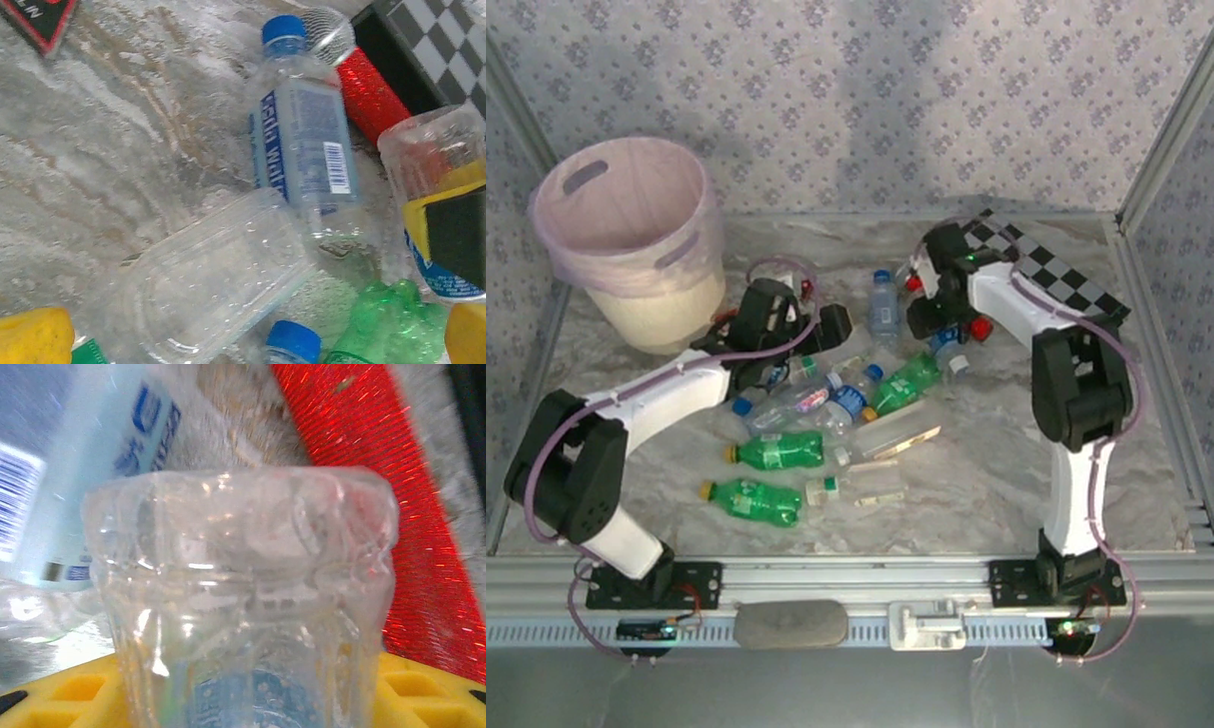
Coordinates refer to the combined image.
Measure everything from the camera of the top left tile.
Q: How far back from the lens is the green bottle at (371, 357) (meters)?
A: About 0.213 meters.
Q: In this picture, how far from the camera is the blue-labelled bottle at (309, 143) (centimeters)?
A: About 22.1 centimeters.
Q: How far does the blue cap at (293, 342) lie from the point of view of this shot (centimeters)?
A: About 20.3 centimeters.
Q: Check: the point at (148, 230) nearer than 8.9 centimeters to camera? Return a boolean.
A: False
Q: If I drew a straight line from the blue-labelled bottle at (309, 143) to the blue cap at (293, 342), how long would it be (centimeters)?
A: About 11.3 centimeters.
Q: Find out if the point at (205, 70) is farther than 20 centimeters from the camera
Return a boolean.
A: True
